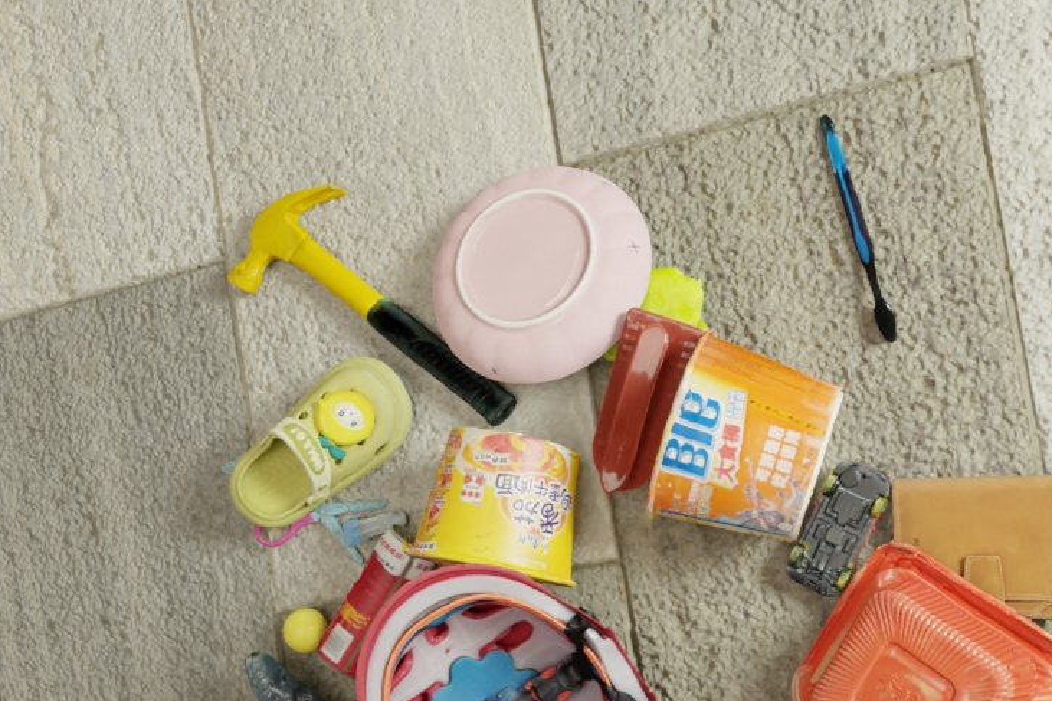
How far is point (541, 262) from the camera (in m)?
1.06
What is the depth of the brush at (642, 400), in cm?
104.0
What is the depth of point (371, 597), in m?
1.12
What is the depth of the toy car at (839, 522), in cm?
101.6
